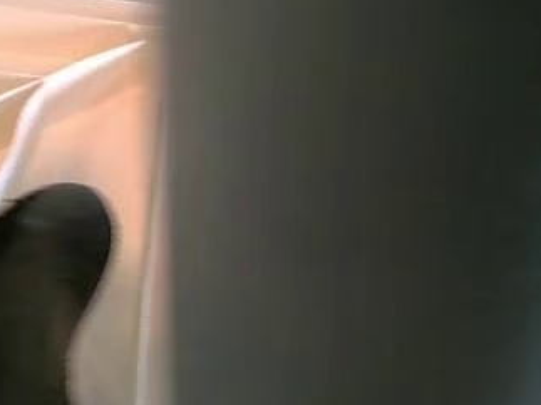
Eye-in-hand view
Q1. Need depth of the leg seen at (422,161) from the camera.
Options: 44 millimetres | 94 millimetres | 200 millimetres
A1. 44 millimetres

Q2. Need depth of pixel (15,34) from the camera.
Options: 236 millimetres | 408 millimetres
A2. 408 millimetres

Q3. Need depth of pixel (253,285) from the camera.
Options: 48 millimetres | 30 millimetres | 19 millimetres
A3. 48 millimetres

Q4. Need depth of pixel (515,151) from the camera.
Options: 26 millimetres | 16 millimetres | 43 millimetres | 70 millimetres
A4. 43 millimetres

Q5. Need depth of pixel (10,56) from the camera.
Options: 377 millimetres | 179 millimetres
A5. 377 millimetres

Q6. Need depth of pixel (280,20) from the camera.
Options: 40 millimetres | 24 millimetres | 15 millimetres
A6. 40 millimetres

